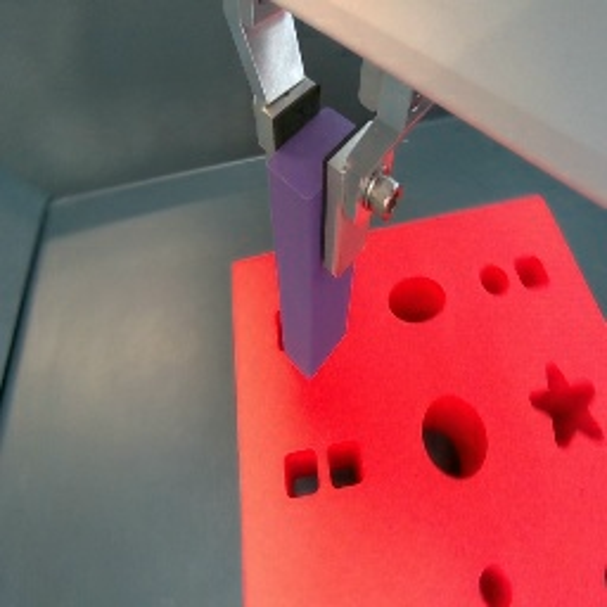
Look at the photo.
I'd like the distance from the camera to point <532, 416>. 8.1 inches
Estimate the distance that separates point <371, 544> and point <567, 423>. 5.1 inches
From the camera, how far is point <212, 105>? 13.6 inches
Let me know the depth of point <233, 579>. 9.1 inches
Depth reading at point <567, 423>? 8.4 inches
